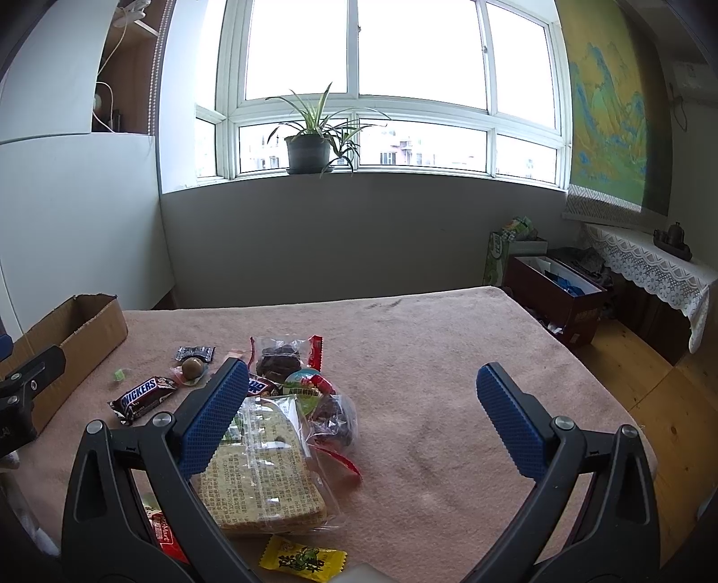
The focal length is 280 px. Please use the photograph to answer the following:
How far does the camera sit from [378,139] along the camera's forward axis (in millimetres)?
1436

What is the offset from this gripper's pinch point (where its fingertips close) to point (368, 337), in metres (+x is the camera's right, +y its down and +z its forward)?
(0.008, 0.031, 0.209)

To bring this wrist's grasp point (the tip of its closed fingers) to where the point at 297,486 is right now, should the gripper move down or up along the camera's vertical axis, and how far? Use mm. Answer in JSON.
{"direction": "down", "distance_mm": 88}

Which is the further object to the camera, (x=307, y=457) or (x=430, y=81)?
(x=430, y=81)

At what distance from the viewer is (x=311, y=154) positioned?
2.405ft

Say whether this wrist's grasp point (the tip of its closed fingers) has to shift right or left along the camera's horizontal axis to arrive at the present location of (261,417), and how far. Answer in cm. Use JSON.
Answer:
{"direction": "left", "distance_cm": 7.3}

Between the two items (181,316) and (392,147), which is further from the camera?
(392,147)

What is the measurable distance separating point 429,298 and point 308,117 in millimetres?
638

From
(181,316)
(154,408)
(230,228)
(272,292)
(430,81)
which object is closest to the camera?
(154,408)

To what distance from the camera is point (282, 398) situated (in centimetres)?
20.2

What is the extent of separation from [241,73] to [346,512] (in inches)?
69.96

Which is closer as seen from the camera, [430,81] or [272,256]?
[272,256]

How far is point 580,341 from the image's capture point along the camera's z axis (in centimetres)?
58.2

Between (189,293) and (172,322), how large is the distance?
0.56 m

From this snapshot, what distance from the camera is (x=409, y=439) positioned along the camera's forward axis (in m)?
0.20

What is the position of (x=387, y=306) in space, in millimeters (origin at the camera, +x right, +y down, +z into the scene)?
(41, 35, 409)

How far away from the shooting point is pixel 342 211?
31.46 inches

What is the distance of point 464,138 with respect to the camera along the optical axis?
1.48 meters

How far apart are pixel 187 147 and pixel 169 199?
0.943 feet

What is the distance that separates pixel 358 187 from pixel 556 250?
794 millimetres

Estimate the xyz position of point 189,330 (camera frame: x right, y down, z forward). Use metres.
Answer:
(-0.248, 0.069, 0.341)

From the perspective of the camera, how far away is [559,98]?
1.32 meters

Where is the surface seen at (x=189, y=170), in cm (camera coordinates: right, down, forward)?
(-66.7, -43.9, 86.2)

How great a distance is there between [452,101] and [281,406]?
1.81 m

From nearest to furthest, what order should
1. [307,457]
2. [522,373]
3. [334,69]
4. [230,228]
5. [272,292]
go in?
[307,457] < [522,373] < [230,228] < [272,292] < [334,69]

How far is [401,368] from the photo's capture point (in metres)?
0.28

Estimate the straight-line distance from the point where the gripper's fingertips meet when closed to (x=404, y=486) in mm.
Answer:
116
